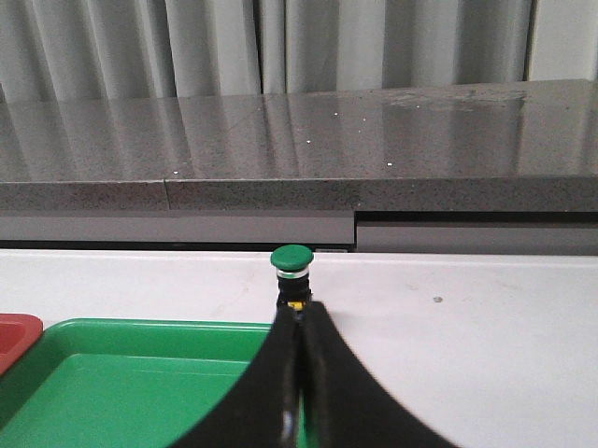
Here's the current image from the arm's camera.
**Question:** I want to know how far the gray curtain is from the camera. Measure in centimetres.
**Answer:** around 120 cm

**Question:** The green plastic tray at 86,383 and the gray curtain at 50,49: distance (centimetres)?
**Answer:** around 109 cm

